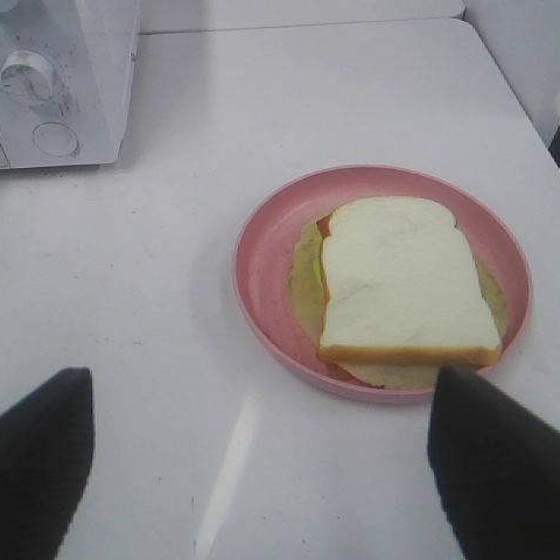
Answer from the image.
### Left/right offset of the white microwave at (5, 84) with respect to the end effector? Answer in cm. A rough figure will do.
Left 18 cm.

### How much more must the gripper move forward for its fingers to be level with the white microwave at (5, 84)? Answer in cm. A rough figure will do.
35 cm.

### Is the gap between the fingertips and the pink plate at (270, 236) smaller than 64 cm? Write 1 for yes and 0 for no.
1

